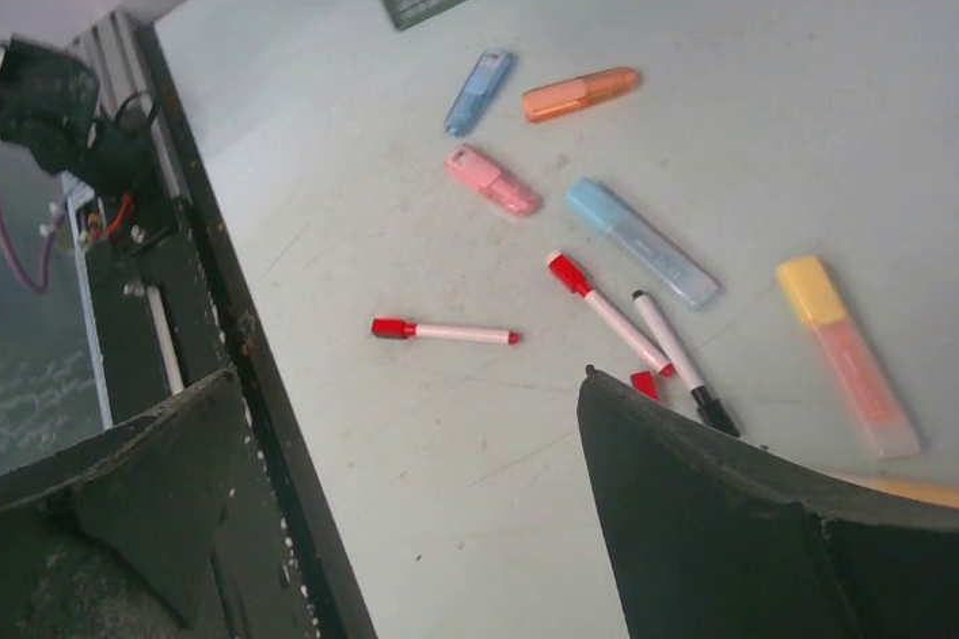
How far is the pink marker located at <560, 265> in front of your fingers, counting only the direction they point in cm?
Around 19.0 cm to go.
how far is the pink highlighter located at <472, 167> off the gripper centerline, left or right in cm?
That's 4.5 cm right.
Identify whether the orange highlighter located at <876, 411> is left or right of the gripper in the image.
Going by the photo, right.
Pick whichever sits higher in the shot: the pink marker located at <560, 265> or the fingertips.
In the shot, the pink marker located at <560, 265> appears higher than the fingertips.
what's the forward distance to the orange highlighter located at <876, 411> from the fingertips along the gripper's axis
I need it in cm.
6.7 cm.
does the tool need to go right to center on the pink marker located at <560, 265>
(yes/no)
Yes.
